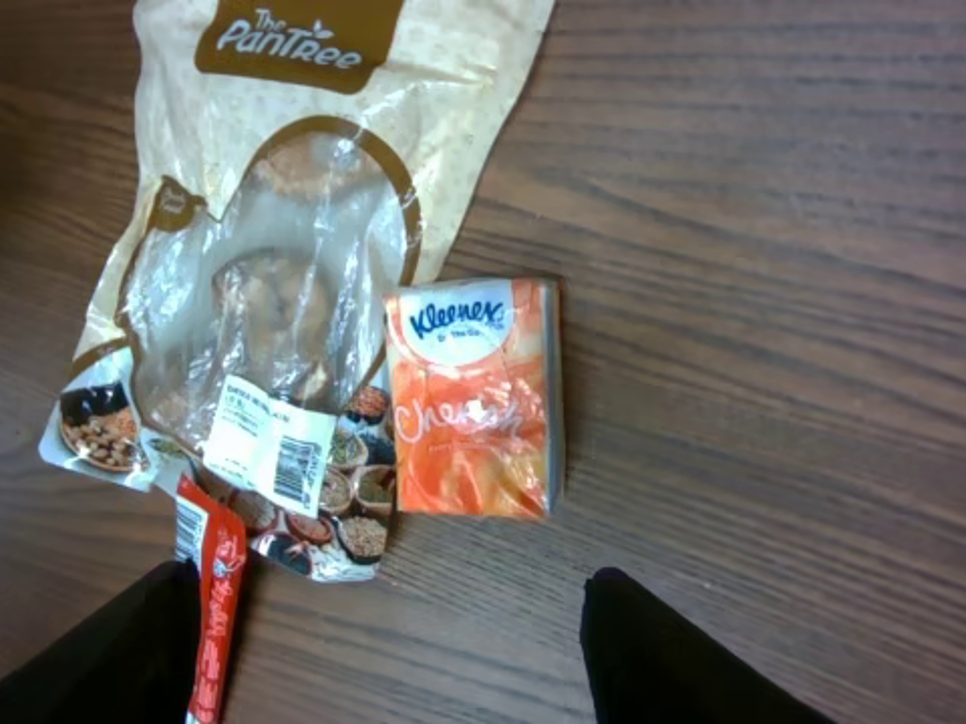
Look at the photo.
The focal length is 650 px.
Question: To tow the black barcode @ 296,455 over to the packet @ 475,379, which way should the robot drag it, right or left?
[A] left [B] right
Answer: [B]

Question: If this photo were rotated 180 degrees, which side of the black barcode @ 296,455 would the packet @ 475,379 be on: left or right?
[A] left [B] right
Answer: [A]

